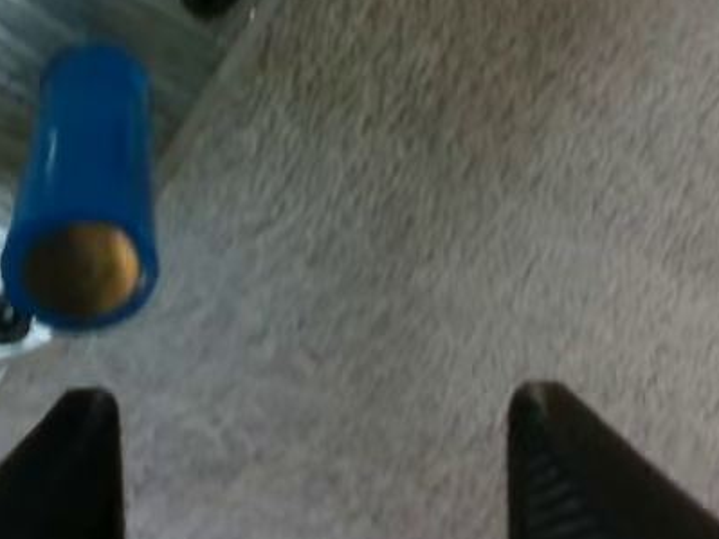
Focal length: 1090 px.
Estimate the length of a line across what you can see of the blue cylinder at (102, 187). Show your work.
Actual span ≈ 1.7 cm
Endpoints: (18, 191), (150, 185)
Span in the image = √((150 - 18)² + (191 - 185)²) = 132 px
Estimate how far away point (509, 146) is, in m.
0.263
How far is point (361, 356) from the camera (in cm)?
26.7
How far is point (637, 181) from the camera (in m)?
0.272
